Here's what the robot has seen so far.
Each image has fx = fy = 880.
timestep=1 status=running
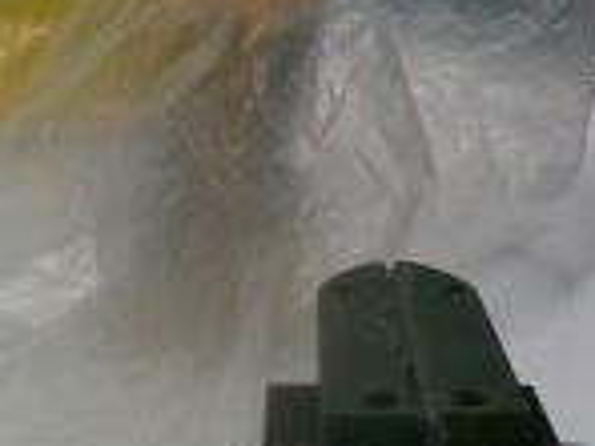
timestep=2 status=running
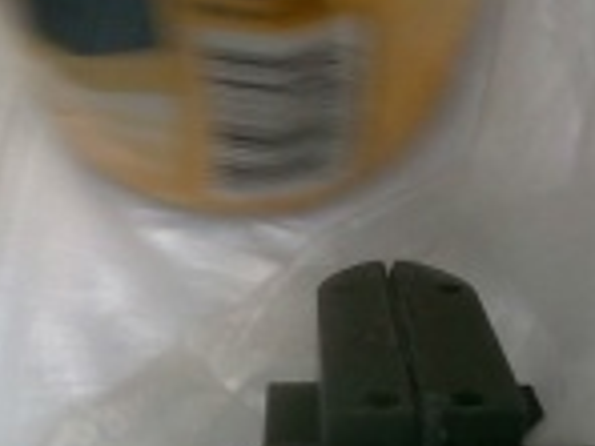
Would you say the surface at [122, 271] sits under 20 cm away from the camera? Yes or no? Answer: Yes.
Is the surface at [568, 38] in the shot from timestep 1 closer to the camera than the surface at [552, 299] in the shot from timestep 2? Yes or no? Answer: No.
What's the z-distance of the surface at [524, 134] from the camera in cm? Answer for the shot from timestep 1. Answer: 36.9 cm.
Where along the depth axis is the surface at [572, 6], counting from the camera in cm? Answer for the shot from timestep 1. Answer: 36.1 cm.
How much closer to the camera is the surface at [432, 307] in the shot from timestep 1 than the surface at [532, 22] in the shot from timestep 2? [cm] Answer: 2.1 cm.
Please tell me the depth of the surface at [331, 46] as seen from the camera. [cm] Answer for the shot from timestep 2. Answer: 8.8 cm.
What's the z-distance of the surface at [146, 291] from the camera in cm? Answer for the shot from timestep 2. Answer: 9.7 cm.
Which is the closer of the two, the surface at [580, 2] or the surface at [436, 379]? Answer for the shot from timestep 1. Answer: The surface at [436, 379].
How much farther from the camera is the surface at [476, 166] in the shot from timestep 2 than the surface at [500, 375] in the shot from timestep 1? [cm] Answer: 3.2 cm.
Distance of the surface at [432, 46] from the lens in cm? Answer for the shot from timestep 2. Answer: 10.1 cm.
